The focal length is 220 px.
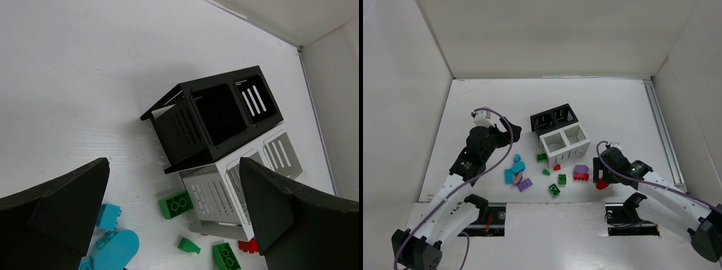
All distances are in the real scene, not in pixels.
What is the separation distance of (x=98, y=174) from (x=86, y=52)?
30.1 cm

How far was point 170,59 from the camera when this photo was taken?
1.488ft

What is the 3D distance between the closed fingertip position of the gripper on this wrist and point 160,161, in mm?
233

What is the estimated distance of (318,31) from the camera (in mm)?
777

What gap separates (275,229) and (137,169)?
286mm

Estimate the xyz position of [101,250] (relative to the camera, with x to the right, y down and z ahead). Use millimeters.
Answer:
(-99, 138, 269)

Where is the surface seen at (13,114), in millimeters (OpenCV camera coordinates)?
(-219, -32, 283)

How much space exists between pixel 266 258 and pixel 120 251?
23.3 cm

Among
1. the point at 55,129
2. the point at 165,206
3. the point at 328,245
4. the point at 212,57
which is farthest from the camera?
the point at 212,57

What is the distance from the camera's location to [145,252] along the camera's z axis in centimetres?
32.7

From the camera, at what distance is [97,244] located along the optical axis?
28.1 cm

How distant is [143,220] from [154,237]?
30 mm

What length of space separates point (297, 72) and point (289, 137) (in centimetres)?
48.1

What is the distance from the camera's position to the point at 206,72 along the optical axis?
501 millimetres

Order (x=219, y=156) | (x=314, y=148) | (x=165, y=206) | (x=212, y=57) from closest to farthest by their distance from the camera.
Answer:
(x=219, y=156) < (x=165, y=206) < (x=212, y=57) < (x=314, y=148)

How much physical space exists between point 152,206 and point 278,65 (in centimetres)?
59.8

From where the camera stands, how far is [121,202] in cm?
32.7

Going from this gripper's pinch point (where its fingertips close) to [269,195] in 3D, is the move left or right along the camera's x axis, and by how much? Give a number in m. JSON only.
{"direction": "right", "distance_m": 0.044}

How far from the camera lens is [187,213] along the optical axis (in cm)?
38.1

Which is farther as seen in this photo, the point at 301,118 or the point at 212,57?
the point at 301,118

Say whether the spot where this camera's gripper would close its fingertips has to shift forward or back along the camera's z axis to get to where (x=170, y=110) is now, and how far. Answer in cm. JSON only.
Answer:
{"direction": "forward", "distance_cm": 17.7}

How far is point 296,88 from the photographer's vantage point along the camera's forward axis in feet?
2.35

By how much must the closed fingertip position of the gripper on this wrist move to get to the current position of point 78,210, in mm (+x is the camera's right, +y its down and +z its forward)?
(-43, 18, -45)

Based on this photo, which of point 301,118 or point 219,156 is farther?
point 301,118

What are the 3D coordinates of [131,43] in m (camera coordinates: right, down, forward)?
(-0.093, -0.178, 0.411)

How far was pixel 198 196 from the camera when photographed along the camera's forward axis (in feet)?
1.13
